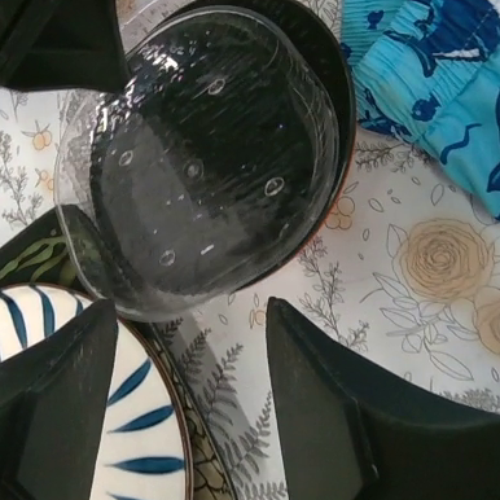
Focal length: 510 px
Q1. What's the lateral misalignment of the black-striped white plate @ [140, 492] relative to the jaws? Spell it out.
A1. Left by three centimetres.

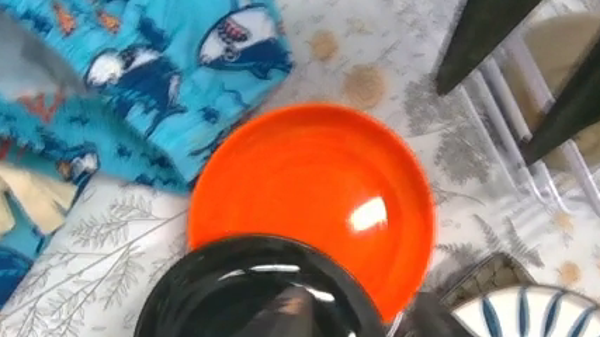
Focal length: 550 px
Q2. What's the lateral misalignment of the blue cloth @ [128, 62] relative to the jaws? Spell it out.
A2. Left by twelve centimetres.

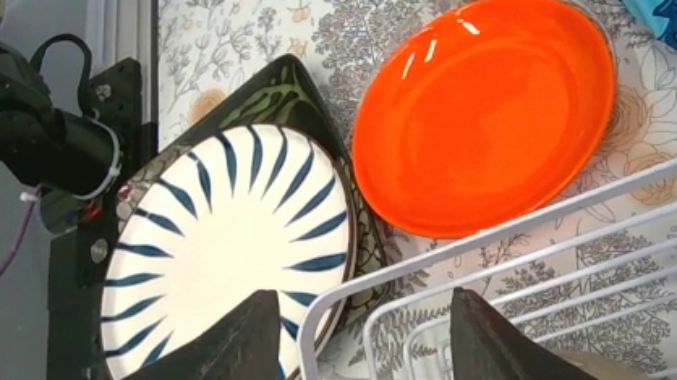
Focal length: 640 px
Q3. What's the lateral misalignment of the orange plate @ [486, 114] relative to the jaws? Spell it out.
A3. Right by seven centimetres.

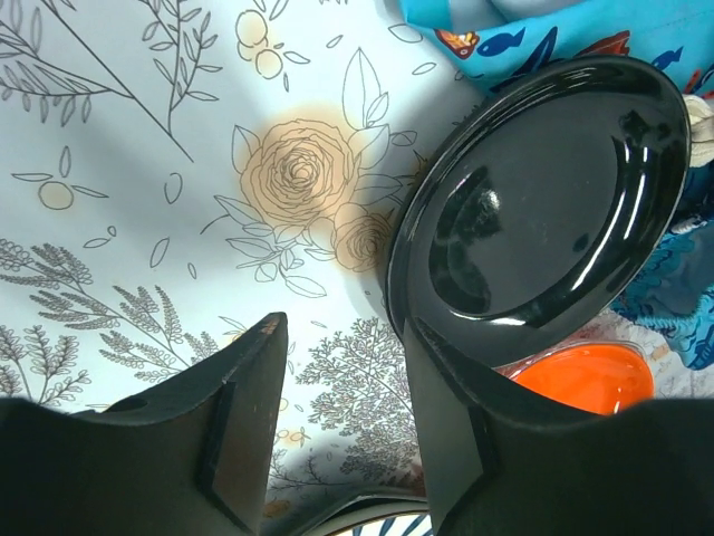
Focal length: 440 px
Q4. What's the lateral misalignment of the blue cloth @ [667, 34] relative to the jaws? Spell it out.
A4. Right by twelve centimetres.

